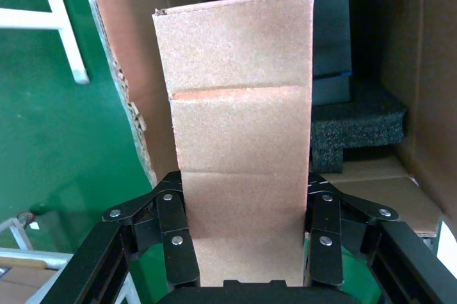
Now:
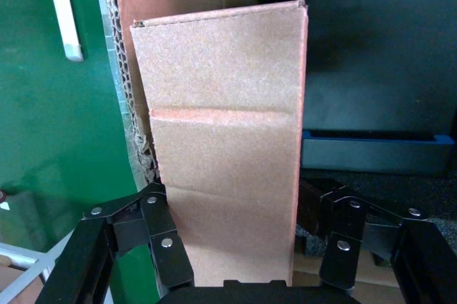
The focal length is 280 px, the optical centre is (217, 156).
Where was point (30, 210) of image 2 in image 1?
[57, 229]
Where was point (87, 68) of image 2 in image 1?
[93, 90]
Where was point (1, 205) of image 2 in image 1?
[31, 226]
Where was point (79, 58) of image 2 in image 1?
[86, 80]
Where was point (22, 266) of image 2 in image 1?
[56, 267]
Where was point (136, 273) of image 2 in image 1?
[159, 275]
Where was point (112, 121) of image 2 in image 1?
[119, 133]
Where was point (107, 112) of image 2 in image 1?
[114, 126]
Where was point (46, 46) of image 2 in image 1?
[56, 77]
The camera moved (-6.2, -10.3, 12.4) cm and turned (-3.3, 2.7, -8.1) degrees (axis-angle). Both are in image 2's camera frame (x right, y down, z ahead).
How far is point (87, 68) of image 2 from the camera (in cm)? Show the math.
In image 1: (93, 90)
Lens distortion: small
Without the rotation = (93, 90) rotated by (3.3, -2.7, 8.1) degrees = (87, 53)
Parallax in y = 53 - 68 = -15 px
Pixels from centre = 53 - 156 = -103 px
Depth = (focal length * move down - pixels from centre * move ahead) / parallax = (280 * (-10.3) - (-103) * 12.4) / (-15) = (-2884 - (-1277.2)) / (-15) = -1606.8 / (-15) = 107.1 cm
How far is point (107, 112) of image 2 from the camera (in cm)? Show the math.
In image 1: (114, 126)
Lens distortion: small
Without the rotation = (114, 126) rotated by (3.3, -2.7, 8.1) degrees = (104, 93)
Parallax in y = 93 - 112 = -19 px
Pixels from centre = 93 - 156 = -63 px
Depth = (focal length * move down - pixels from centre * move ahead) / parallax = (280 * (-10.3) - (-63) * 12.4) / (-19) = (-2884 - (-781.2)) / (-19) = -2102.8 / (-19) = 110.7 cm
